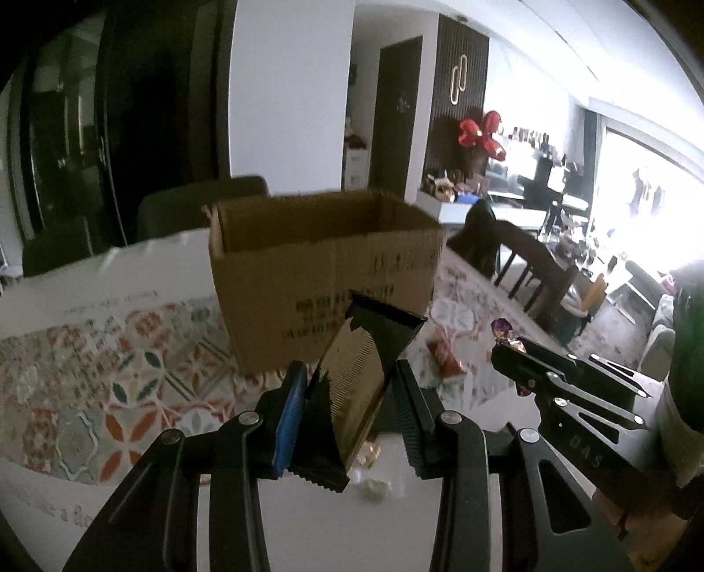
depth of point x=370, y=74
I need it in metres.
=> Roughly 2.696 metres.
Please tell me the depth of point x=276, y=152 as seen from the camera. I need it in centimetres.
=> Maybe 118.5 centimetres.
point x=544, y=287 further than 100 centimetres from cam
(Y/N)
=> N
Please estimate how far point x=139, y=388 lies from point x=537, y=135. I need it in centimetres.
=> The distance is about 406.7 centimetres.
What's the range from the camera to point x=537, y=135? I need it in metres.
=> Its depth is about 2.363 metres.
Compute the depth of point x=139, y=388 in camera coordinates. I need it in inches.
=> Point x=139, y=388 sits about 9.4 inches away.
